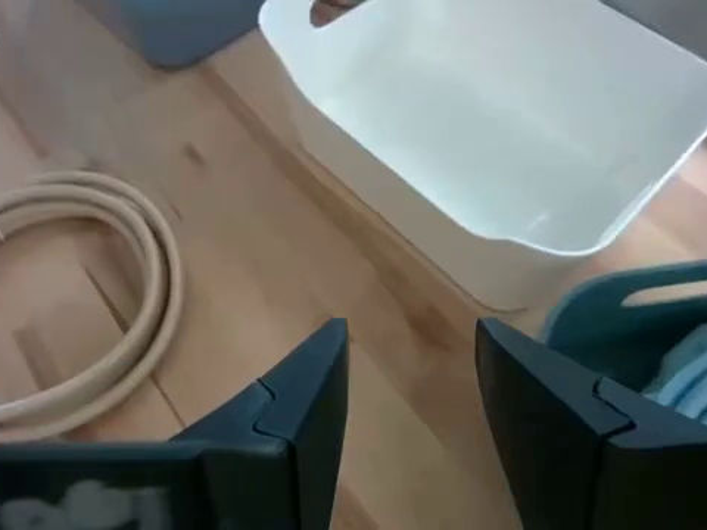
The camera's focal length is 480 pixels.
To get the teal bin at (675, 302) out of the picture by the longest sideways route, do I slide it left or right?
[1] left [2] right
[1] left
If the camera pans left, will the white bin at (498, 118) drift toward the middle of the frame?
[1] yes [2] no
[2] no
